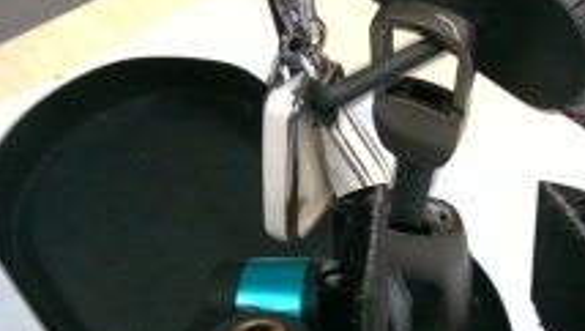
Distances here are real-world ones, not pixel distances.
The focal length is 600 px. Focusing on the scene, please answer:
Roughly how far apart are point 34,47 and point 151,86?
0.137 meters

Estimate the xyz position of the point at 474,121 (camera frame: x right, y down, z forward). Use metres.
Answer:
(0.114, -0.028, 0.363)

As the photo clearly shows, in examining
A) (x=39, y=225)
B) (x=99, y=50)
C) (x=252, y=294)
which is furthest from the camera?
(x=99, y=50)

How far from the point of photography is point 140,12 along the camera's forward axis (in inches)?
18.95

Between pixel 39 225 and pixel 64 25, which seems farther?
pixel 64 25

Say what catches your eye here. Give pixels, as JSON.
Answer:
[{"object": "dark key fob", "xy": [425, 143]}, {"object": "rack peg", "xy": [351, 83]}]

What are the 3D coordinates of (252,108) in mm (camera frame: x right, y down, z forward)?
(-22, -34, 369)

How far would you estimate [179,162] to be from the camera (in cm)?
35.1

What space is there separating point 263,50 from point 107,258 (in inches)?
6.62

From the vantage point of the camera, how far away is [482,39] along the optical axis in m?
0.117

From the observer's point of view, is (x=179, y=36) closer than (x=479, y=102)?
No

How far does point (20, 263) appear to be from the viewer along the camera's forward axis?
1.046ft

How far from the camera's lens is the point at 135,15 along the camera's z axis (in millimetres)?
480

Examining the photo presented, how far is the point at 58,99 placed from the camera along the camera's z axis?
36.3 centimetres

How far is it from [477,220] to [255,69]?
177 mm

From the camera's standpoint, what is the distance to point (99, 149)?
1.205ft

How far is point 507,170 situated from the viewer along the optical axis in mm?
335

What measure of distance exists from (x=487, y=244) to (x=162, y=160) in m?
0.187
